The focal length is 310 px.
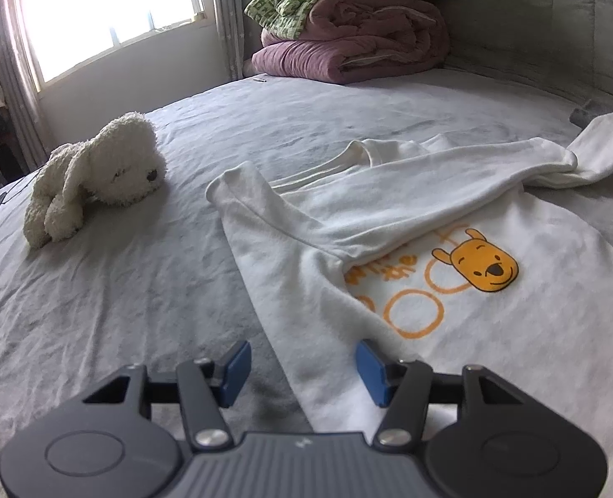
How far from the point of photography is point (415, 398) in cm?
7.5

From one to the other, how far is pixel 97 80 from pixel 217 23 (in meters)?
0.945

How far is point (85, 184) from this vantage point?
1.124ft

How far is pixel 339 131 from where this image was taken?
45.0 cm

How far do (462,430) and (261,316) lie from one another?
0.459 ft

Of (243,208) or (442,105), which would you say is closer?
(243,208)

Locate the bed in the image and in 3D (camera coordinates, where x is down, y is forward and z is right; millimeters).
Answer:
(110,296), at (38, 231, -170)

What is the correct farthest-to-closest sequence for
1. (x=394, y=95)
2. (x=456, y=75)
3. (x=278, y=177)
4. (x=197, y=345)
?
(x=456, y=75) → (x=394, y=95) → (x=278, y=177) → (x=197, y=345)

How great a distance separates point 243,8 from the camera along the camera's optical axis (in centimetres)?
169.4

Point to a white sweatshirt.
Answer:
(453,313)

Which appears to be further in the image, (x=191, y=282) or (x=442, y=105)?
(x=442, y=105)

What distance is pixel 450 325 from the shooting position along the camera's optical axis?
16.1 centimetres

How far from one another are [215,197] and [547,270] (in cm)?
28.0

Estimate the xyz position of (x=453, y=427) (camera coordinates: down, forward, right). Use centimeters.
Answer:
(4.2, 6.0, 3.6)

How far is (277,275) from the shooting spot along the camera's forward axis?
201 millimetres

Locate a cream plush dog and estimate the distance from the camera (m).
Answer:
[97,179], 0.345 m

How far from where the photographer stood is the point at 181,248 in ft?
0.877

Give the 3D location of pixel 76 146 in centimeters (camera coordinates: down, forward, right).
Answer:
(-17.3, 38.4, -36.7)

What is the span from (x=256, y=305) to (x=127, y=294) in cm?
12.4

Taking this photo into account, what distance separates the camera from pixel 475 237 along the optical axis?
216 millimetres
